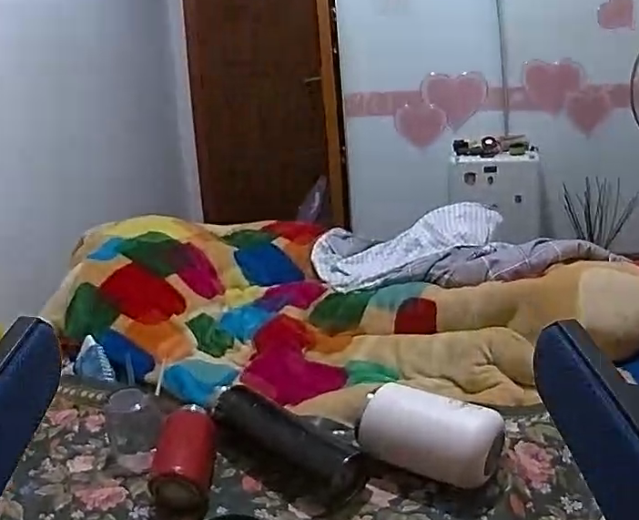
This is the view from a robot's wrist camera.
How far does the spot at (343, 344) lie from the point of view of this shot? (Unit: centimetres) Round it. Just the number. 99
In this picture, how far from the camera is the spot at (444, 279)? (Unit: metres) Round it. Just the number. 1.06
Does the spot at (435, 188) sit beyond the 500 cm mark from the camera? No.
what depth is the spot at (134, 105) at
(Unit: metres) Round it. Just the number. 2.62
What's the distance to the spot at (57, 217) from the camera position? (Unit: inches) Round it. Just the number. 80
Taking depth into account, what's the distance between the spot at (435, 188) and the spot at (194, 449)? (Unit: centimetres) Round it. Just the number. 199
